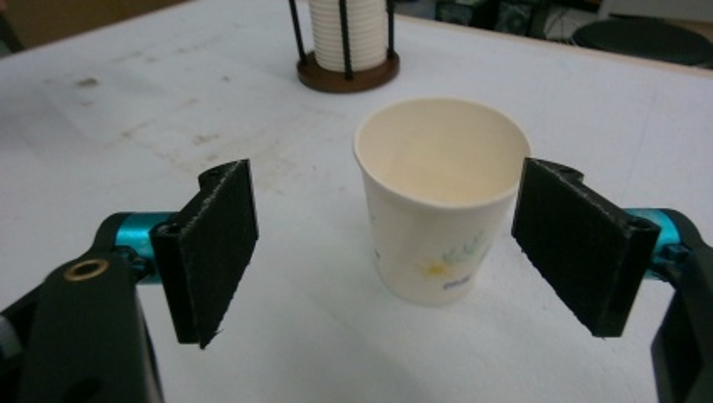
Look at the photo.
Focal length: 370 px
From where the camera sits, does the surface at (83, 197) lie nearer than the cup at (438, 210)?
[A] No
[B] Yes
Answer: A
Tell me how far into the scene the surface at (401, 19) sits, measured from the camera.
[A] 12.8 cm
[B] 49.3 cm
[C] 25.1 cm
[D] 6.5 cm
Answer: B
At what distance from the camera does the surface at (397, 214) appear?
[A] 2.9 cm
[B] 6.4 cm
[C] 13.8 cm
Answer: C
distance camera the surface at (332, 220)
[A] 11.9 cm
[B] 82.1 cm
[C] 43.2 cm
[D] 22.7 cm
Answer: D
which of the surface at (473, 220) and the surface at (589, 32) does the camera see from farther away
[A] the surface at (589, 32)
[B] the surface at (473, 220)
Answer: A
